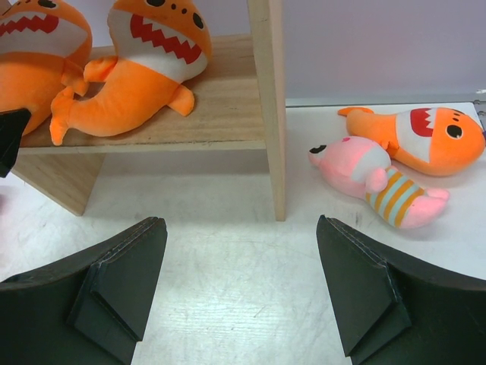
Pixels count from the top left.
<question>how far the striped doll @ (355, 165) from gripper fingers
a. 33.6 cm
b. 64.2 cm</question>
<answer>a.</answer>
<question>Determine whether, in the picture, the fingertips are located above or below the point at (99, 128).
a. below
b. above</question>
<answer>a.</answer>
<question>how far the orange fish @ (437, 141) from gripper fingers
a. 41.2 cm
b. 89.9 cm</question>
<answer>a.</answer>
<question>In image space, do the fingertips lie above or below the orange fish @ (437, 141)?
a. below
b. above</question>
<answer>a.</answer>
